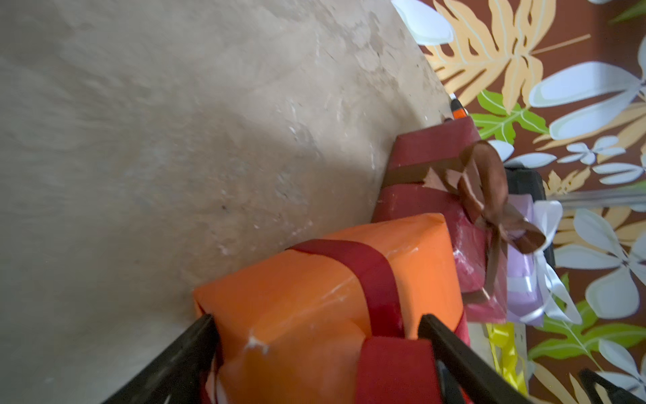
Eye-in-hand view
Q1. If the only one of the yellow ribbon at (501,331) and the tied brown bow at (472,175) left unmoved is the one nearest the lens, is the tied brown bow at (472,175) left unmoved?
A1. Yes.

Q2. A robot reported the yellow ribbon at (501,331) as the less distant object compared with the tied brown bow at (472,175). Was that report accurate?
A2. No.

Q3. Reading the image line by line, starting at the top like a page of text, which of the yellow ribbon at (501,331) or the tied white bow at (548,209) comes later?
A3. The yellow ribbon.

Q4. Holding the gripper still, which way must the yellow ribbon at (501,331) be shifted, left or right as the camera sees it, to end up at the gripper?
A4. Left.

